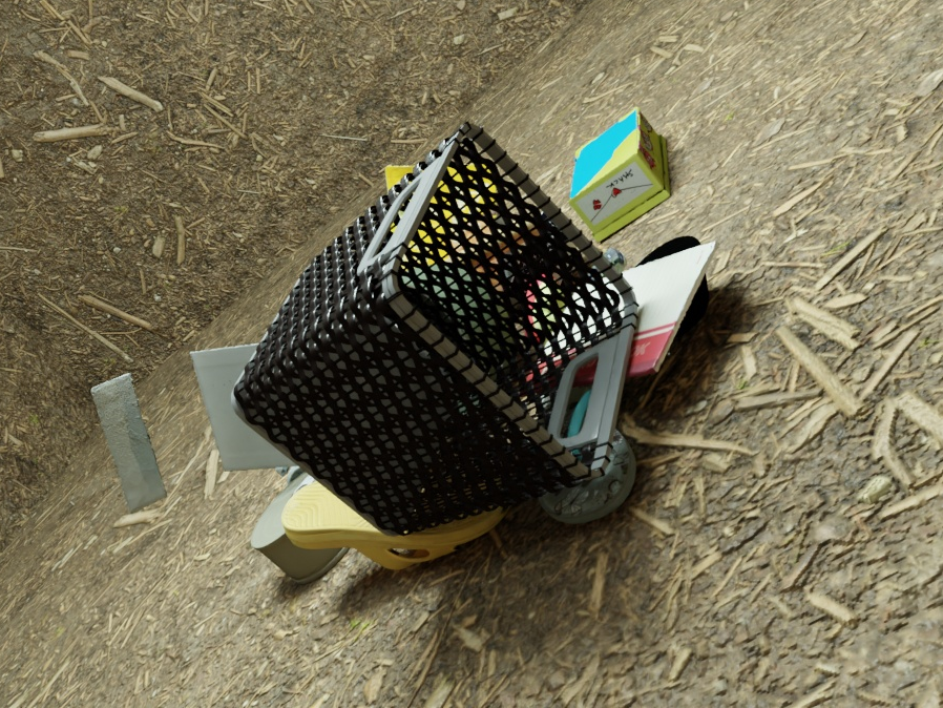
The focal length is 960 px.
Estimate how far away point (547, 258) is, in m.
1.24
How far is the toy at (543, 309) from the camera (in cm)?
117.3
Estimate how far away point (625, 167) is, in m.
1.32
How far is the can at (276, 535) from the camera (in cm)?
118.2
